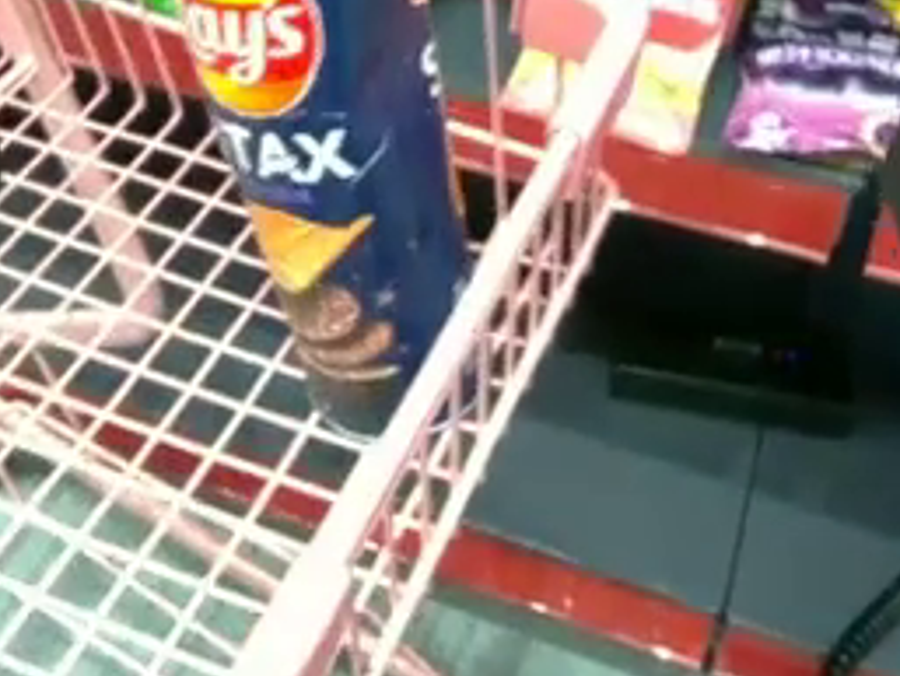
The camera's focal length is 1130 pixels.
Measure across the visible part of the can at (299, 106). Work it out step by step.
Actual size ≈ 6.1 cm
Edges: (221, 134), (432, 59)
Size in the image = sqrt((432 - 221)^2 + (134 - 59)^2) = 224 px
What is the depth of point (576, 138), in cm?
33.0
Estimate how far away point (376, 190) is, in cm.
31.2
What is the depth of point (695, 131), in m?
0.64
